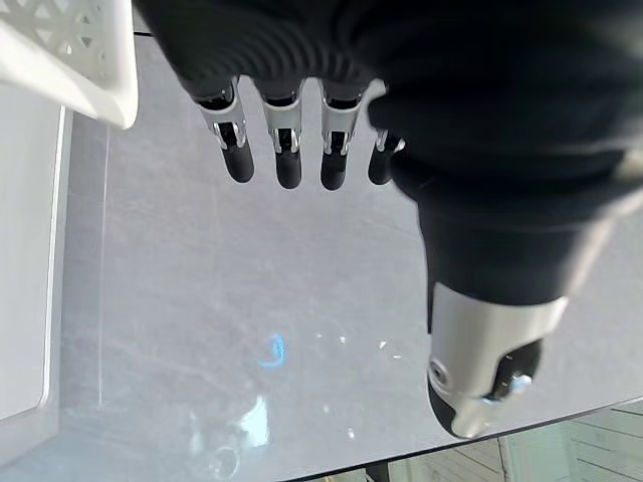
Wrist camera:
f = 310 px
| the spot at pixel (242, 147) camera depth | 17.6 centimeters |
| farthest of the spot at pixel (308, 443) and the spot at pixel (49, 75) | the spot at pixel (308, 443) |
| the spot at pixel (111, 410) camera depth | 35.0 centimeters |
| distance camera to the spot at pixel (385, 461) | 43.0 centimeters |
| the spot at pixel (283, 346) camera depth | 42.0 centimeters |
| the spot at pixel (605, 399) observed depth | 55.1 centimeters |
